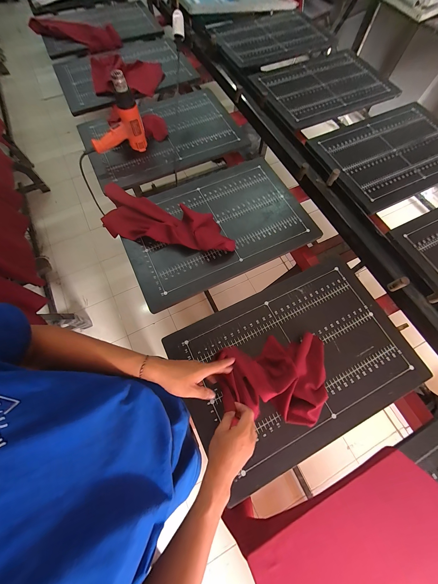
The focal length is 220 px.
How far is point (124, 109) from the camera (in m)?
0.68
